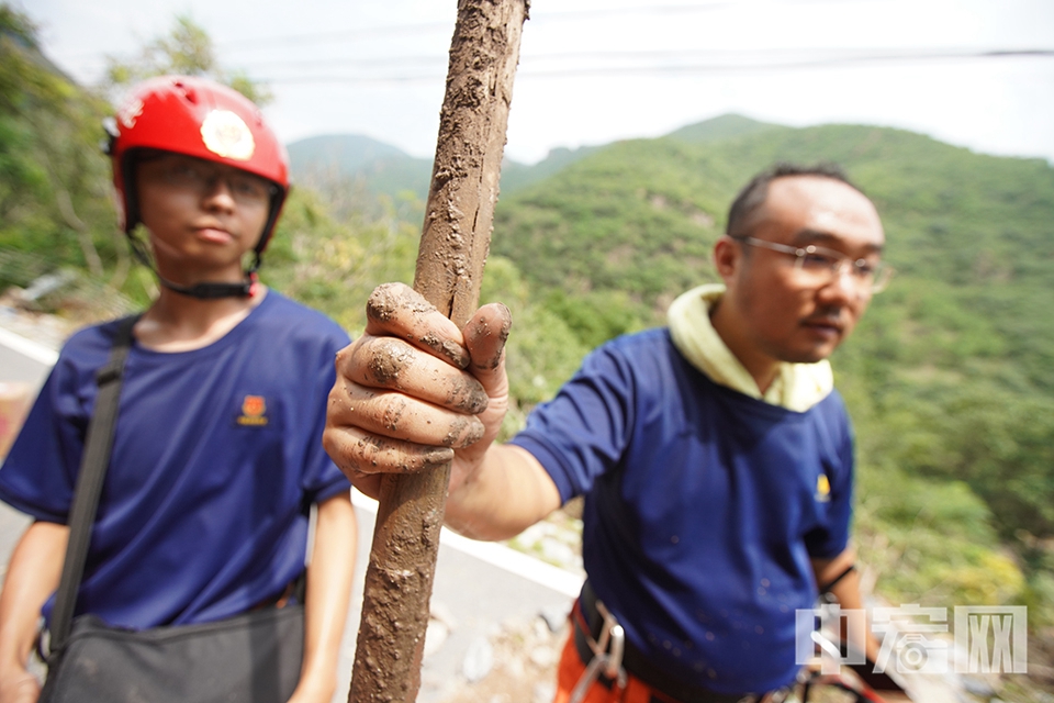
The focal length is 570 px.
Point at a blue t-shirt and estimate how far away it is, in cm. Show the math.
Pixel: (697, 508)
Edge pixels: (598, 349), (796, 669)
Size in pixels = √((796 − 598)² + (669 − 349)²) = 376 px
Physical size ≈ 44.0 cm
Depth = focal length × physical size / size in pixels = 570 × 44.0 / 376 = 66.7 cm
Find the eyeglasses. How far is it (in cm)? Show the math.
Pixel: (829, 265)
Edge pixels: (732, 237), (888, 281)
Size in pixels = √((888 − 732)² + (281 − 237)²) = 162 px
Physical size ≈ 19.1 cm
Depth = focal length × physical size / size in pixels = 570 × 19.1 / 162 = 67.2 cm
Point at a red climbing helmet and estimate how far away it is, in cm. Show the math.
Pixel: (195, 135)
Edge pixels: (108, 124), (288, 155)
Size in pixels = √((288 − 108)² + (155 − 124)²) = 183 px
Physical size ≈ 21.7 cm
Depth = focal length × physical size / size in pixels = 570 × 21.7 / 183 = 67.6 cm
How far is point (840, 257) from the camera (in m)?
0.671
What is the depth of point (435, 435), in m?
0.350
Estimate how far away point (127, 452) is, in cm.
59.5
